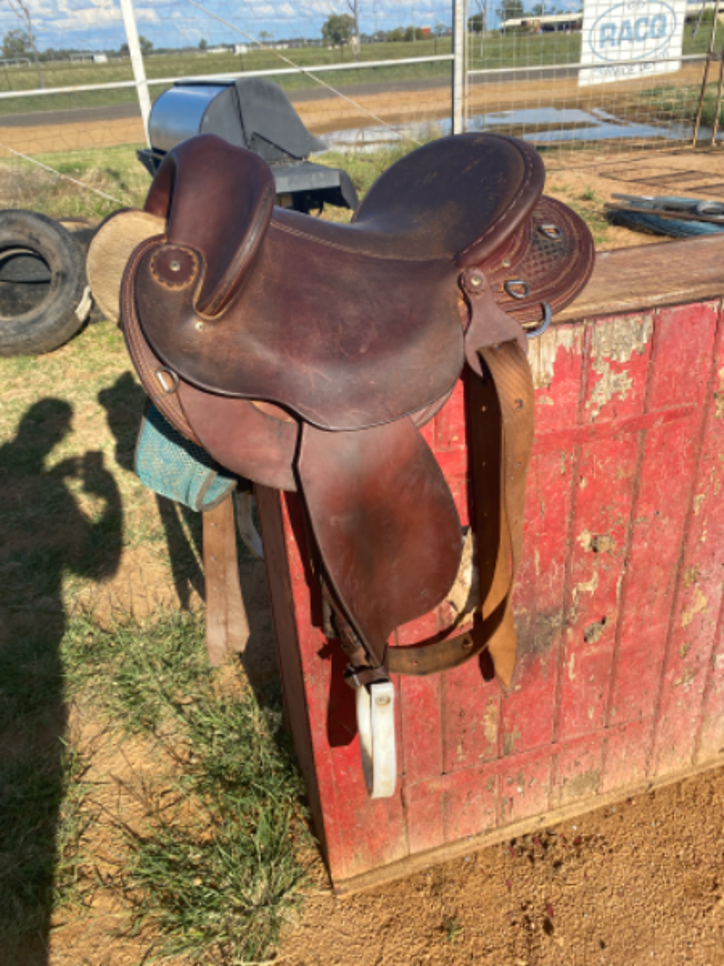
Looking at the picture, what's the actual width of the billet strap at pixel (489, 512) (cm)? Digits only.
5.6
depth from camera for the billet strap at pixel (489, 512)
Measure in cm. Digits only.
112.9
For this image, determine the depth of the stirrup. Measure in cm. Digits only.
109.3
